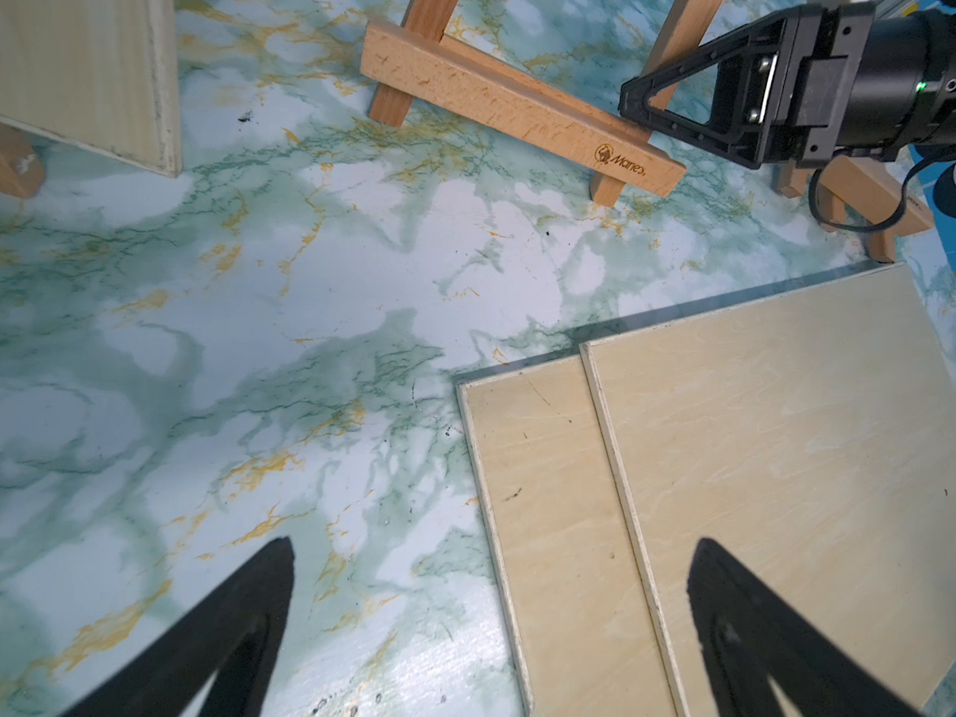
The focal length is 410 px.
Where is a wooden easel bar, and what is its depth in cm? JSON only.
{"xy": [502, 100], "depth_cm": 22.3}
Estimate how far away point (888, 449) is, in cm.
36.4
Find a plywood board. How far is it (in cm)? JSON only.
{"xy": [587, 654], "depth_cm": 21.6}
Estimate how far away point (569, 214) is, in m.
0.28
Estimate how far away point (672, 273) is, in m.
0.31
